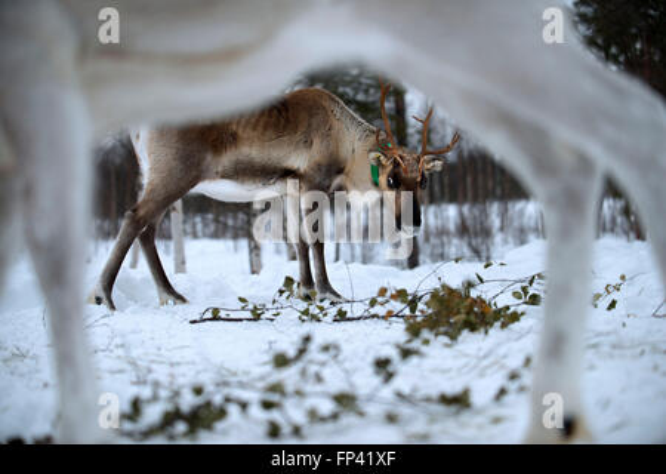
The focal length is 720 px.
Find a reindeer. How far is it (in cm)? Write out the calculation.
Position in the image: (270, 163)
Opposite edges: (125, 217), (456, 134)
Size in the image = √((456 − 125)² + (217 − 134)²) = 341 px
Actual size ≈ 165.0 cm
Distance from the camera = focal length × actual size / size in the image = 720 × 165.0 / 341 = 348.4 cm
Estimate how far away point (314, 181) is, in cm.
355.2
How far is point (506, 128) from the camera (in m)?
1.845
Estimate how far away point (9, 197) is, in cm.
167.7
